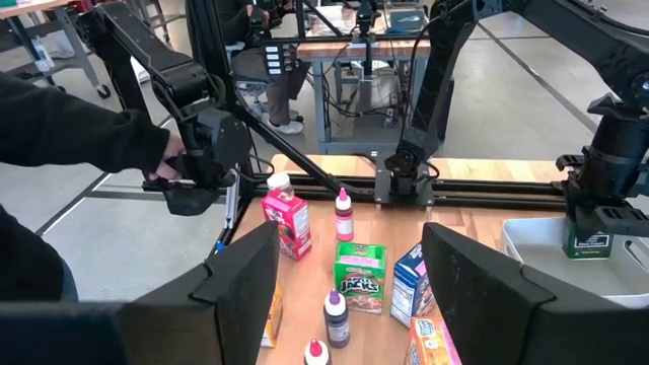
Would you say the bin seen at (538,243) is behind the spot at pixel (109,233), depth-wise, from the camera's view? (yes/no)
No
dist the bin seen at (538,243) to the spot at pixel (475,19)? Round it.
Approx. 40 cm
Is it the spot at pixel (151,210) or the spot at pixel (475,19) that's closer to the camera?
The spot at pixel (475,19)
